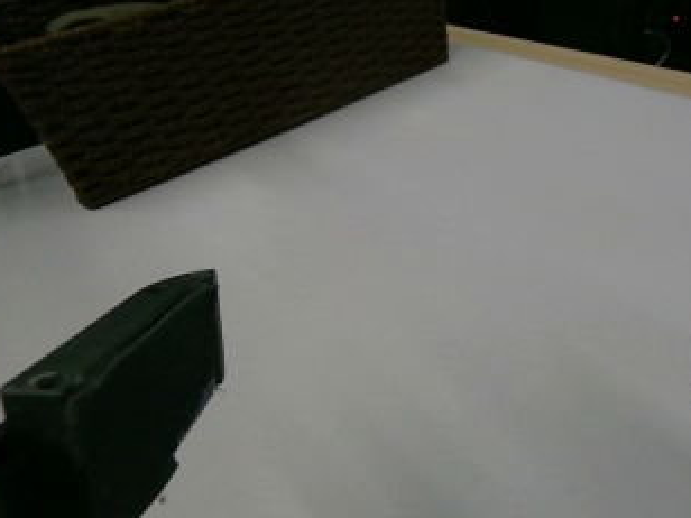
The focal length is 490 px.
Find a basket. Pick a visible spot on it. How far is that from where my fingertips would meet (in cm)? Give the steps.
Where the fingertips would meet: at (448, 277), depth ≈ 11.2 cm
Basket: at (216, 70), depth ≈ 38.5 cm
Forward = object depth − fingertip depth = 38.5 − 11.2 = 27.3 cm
Right of the fingertips ≈ -16.2 cm
Down from the fingertips ≈ -14.8 cm
Straight-line distance = √(forward² + right² + down²) = √(27.3² + (-16.2)² + (-14.8)²) = 35.0 cm
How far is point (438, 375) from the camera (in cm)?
22.3
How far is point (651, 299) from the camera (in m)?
0.24
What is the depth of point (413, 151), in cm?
38.7
